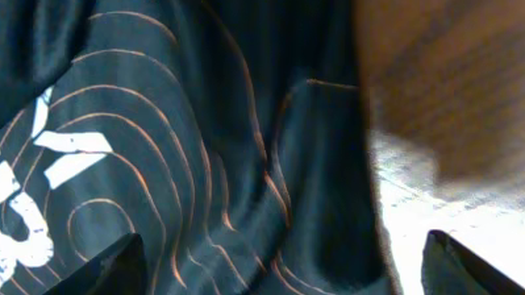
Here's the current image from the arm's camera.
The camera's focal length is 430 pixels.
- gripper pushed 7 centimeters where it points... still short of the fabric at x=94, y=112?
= No.
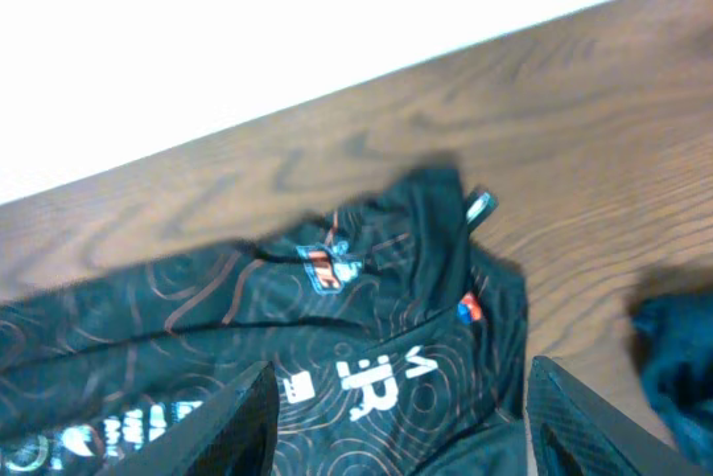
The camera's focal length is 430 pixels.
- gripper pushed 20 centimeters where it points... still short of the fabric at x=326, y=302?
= Yes.
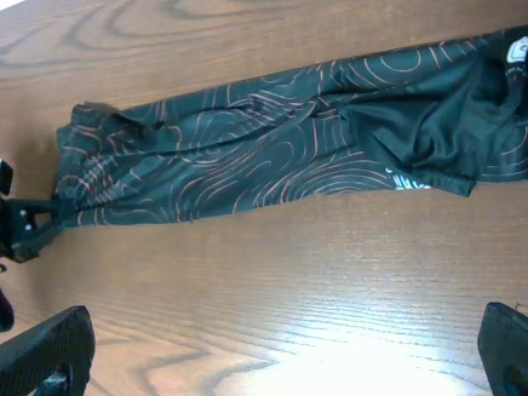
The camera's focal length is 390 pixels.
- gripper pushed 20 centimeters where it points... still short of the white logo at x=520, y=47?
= Yes.
